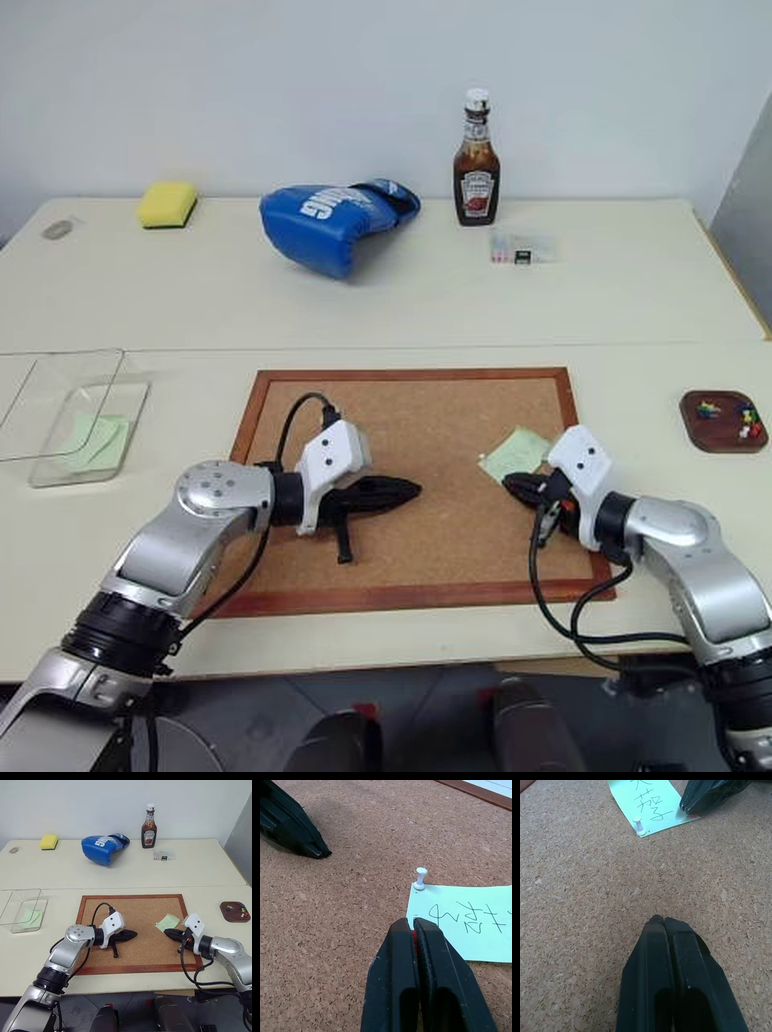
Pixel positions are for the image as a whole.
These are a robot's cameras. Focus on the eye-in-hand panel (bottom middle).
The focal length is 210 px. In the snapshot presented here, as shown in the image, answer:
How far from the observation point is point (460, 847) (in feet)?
0.506

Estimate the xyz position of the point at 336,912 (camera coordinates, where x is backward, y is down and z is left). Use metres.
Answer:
(-0.124, 0.004, 0.029)

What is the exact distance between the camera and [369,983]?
6.2 cm

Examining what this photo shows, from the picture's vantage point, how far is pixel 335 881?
0.140 m

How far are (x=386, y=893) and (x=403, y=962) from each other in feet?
0.230

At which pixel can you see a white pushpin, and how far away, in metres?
(420, 878), 0.126 metres

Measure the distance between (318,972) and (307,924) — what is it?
3.1 cm

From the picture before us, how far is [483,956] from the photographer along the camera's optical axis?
9.9 centimetres

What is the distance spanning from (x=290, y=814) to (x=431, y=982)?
0.472 feet

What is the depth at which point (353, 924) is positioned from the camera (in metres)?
0.117

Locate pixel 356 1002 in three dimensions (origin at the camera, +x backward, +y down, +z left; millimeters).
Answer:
(-92, 43, 13)

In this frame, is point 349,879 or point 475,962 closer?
point 475,962

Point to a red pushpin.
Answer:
(415, 946)

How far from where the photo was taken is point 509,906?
117mm

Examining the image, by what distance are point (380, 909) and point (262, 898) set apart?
0.255 feet

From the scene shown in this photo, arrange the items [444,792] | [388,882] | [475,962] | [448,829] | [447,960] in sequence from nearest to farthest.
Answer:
1. [447,960]
2. [475,962]
3. [388,882]
4. [448,829]
5. [444,792]

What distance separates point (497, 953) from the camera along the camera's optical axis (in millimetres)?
100

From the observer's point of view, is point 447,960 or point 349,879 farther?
point 349,879

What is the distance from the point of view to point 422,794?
0.209 metres
